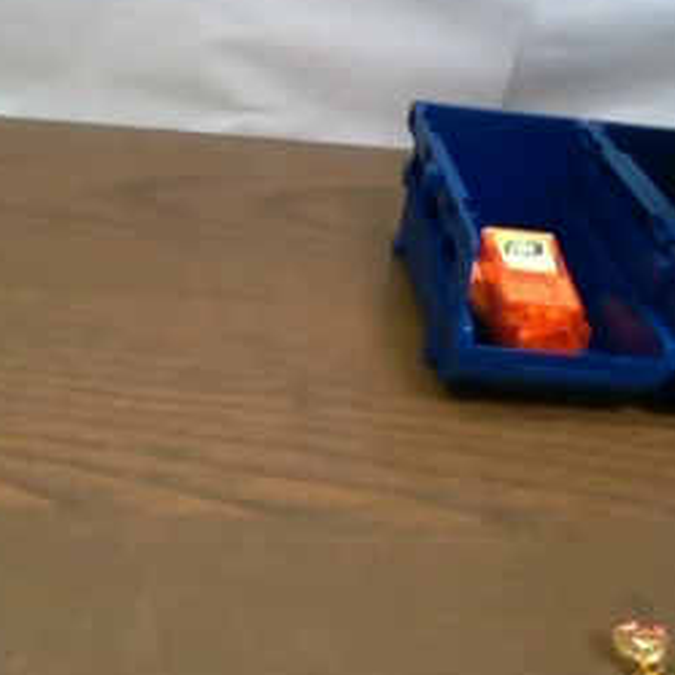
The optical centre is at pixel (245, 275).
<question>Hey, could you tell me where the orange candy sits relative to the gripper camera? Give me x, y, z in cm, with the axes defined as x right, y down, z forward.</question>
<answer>12.4, 1.1, 38.7</answer>
